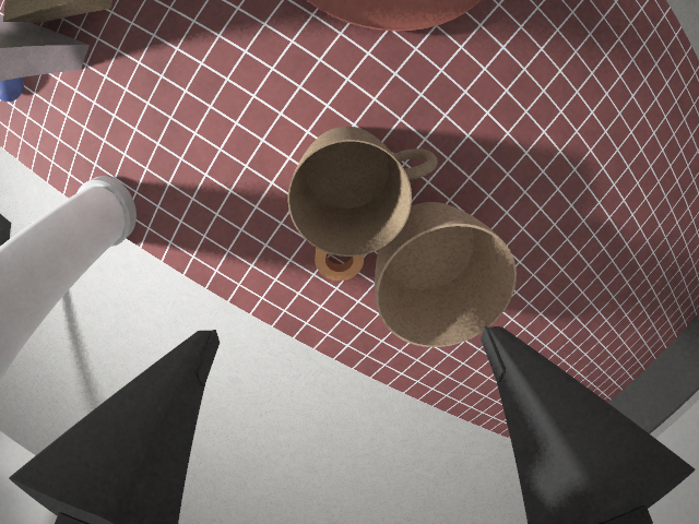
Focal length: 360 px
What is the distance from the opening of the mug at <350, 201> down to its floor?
10 centimetres
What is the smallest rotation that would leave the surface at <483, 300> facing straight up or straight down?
83°
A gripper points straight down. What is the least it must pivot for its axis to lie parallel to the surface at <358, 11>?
70°
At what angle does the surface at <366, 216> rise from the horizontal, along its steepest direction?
87°
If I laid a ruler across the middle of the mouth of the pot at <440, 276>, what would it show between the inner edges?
14 centimetres
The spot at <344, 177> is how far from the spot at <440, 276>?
17 centimetres
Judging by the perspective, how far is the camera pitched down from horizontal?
61°
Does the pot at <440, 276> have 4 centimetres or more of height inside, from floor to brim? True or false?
true
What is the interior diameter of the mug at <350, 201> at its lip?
10 centimetres
